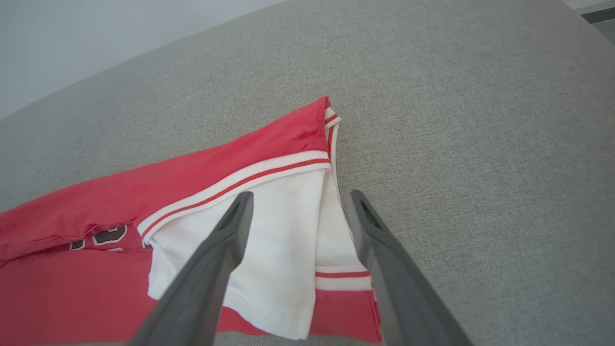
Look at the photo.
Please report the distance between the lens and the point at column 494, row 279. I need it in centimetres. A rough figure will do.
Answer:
15 centimetres
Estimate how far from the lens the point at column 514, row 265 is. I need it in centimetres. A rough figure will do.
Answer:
15 centimetres
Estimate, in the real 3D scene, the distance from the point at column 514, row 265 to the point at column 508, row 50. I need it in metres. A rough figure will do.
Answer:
0.20 metres
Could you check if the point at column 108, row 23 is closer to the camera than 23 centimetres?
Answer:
no
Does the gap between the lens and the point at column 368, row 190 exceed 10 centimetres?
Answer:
yes
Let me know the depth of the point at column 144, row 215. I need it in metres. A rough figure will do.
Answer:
0.21 metres
